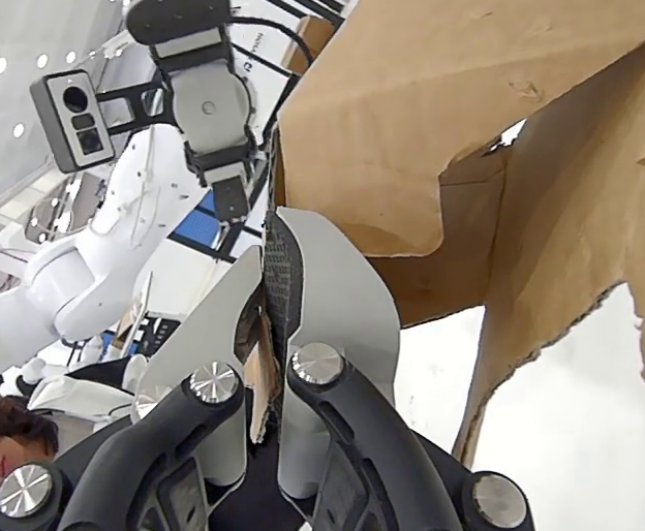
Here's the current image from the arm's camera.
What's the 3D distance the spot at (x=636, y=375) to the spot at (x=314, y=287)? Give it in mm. Approx. 250 mm.
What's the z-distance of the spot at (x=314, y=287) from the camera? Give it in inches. Approx. 4.0 in.
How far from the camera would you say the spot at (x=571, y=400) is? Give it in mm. Approx. 307 mm.
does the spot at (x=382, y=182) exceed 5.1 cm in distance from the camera Yes.
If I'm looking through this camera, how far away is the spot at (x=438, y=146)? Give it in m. Approx. 0.119 m.
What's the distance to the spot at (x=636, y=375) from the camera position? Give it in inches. Approx. 10.9 in.
